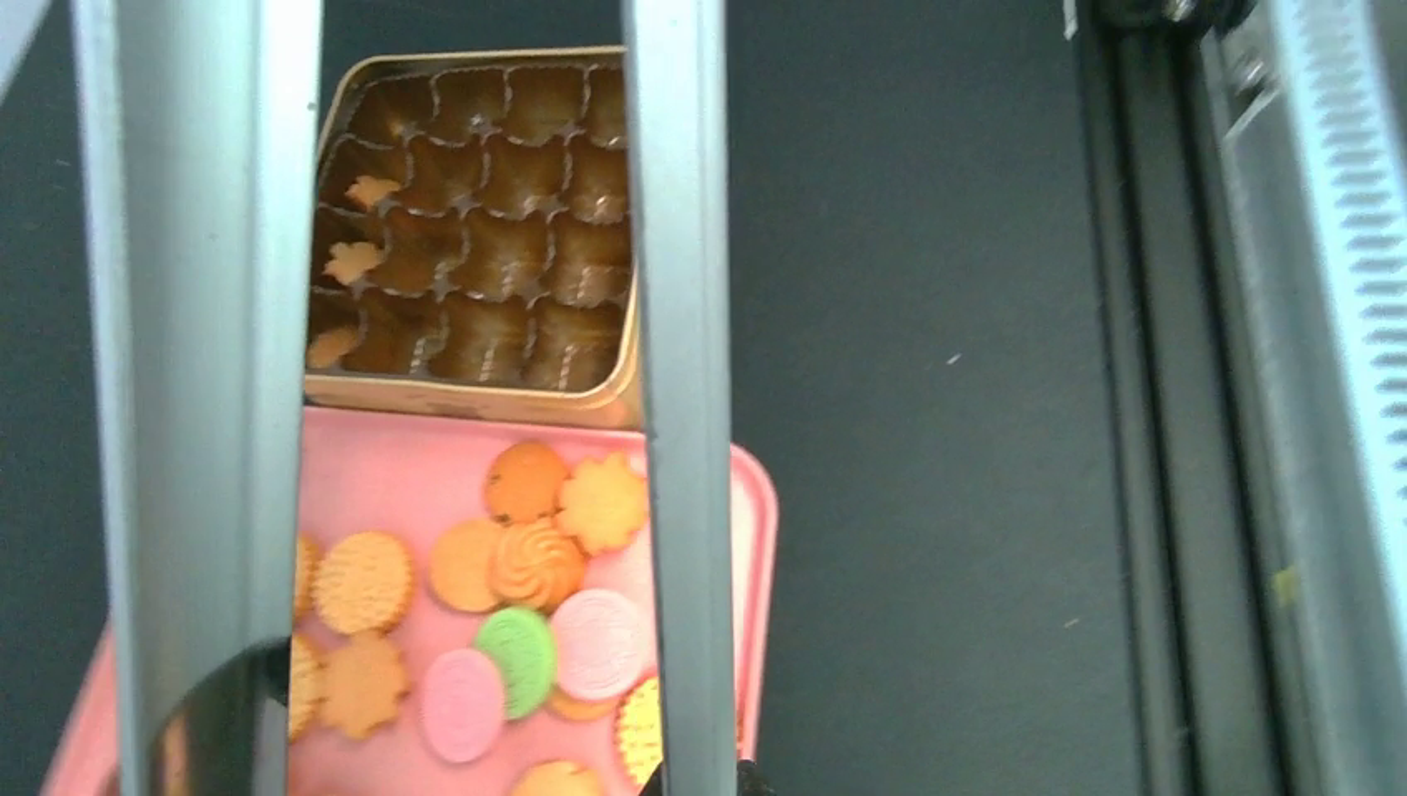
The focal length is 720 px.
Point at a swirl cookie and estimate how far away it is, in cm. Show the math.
Position in the image: (540, 563)
Edge pixels: (496, 551), (581, 579)
Size in the image = √((581 - 496)² + (579 - 551)²) = 89 px
Physical size ≈ 3.8 cm
Depth = focal length · physical size / size in the image = 720 · 3.8 / 89 = 30.7 cm
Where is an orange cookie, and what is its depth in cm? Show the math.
Position in the image: (364, 581)
Edge pixels: (357, 534), (367, 630)
Size in the image = √((367 - 357)² + (630 - 534)²) = 97 px
Physical size ≈ 4.3 cm
Depth = focal length · physical size / size in the image = 720 · 4.3 / 97 = 31.9 cm
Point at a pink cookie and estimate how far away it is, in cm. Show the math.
Position in the image: (598, 630)
Edge pixels: (593, 588), (606, 699)
Size in the image = √((606 - 593)² + (699 - 588)²) = 112 px
Physical size ≈ 4.4 cm
Depth = focal length · physical size / size in the image = 720 · 4.4 / 112 = 28.3 cm
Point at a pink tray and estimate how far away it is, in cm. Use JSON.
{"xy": [394, 465], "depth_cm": 34.8}
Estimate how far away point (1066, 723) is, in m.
0.270
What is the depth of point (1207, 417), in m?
0.298
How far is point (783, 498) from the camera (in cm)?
31.7
